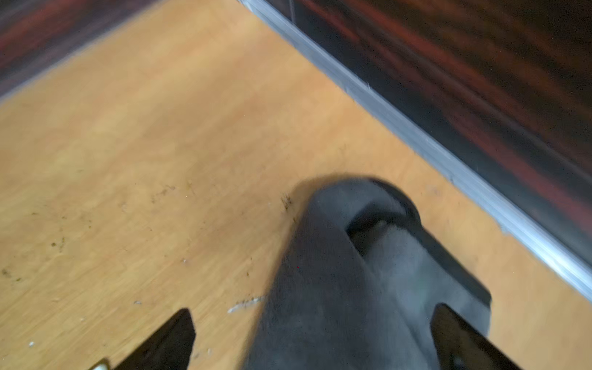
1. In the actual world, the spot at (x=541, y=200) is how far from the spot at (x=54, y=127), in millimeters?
Approx. 489 mm
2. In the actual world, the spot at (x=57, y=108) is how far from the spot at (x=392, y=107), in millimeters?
Approx. 388 mm
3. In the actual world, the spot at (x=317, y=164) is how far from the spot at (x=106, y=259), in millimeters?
Approx. 202 mm
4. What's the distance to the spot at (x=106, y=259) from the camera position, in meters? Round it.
Approx. 0.22 m
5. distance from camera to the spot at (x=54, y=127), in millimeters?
Approx. 281 mm
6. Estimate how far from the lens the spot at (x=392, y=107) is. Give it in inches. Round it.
Approx. 11 in
